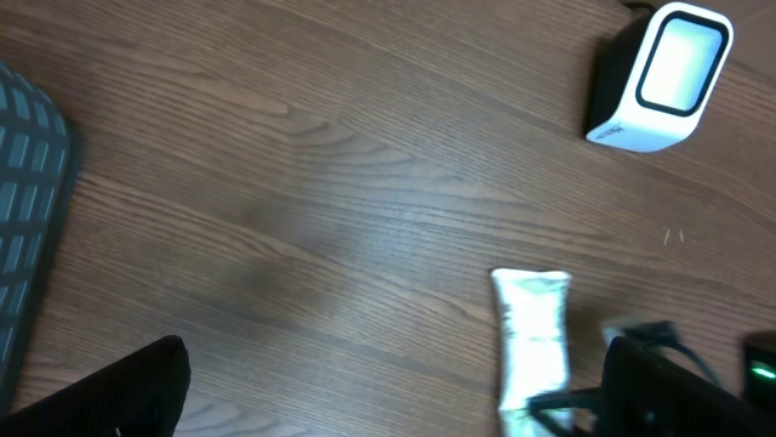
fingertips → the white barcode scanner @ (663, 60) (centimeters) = 41.0
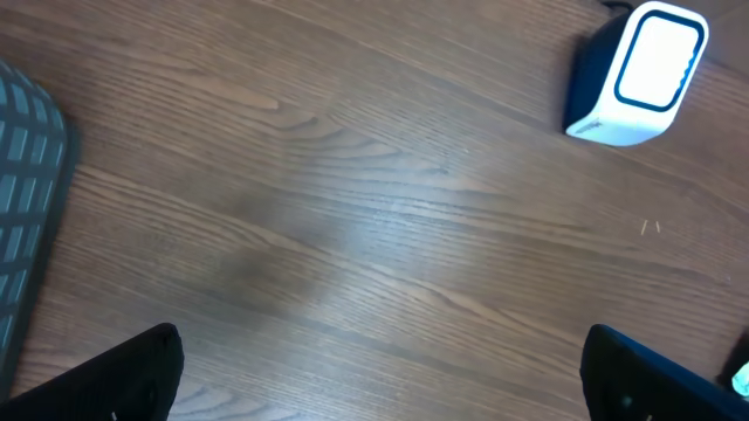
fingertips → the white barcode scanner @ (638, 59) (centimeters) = 40.7
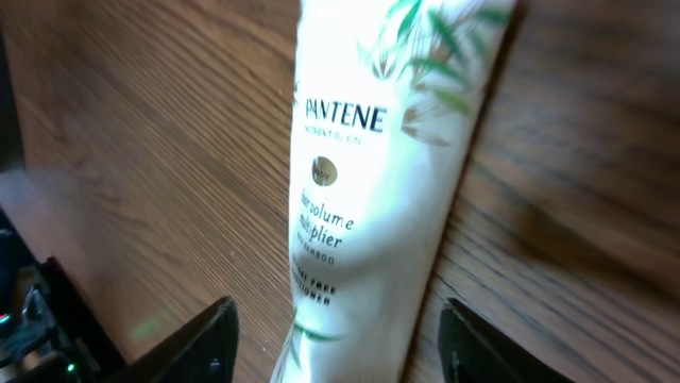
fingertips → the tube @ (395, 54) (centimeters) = 7.0
